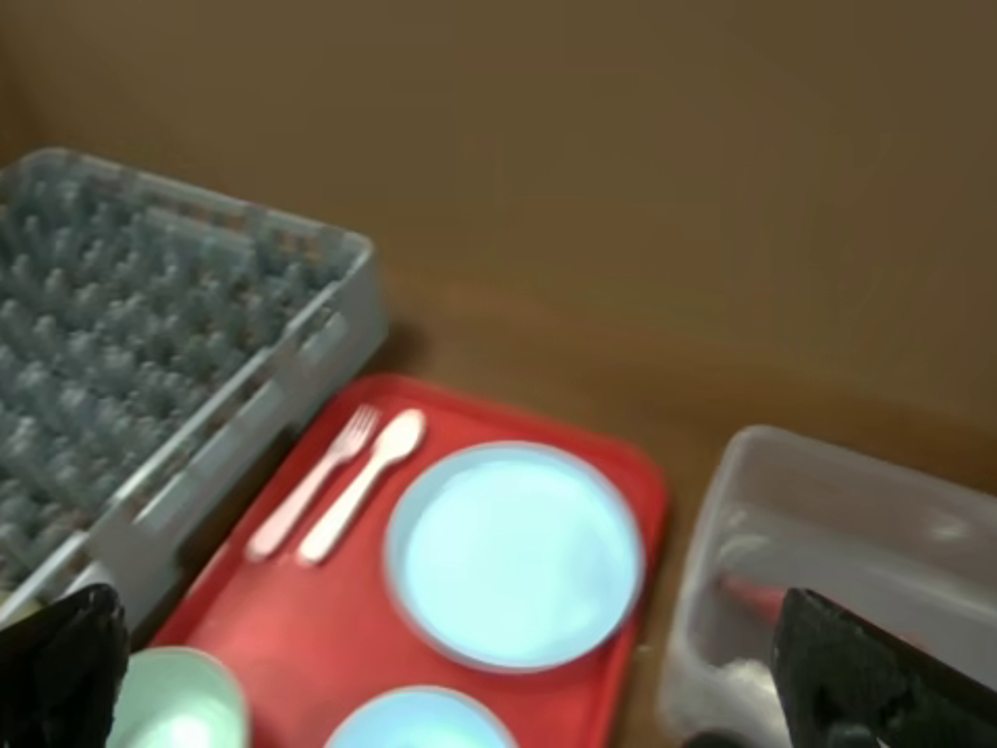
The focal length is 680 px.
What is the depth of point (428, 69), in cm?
59.3
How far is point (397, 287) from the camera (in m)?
0.745
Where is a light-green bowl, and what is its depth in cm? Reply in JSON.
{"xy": [179, 707], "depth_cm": 43.6}
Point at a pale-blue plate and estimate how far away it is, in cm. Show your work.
Location: (512, 532)
Edges: (427, 470), (600, 643)
Apparent size = sqrt((600 - 427)**2 + (643 - 470)**2) = 245 px
True size ~ 18.3 cm
Distance from the camera = focal length * true size / apparent size = 680 * 18.3 / 245 = 50.8 cm
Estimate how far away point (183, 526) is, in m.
0.500
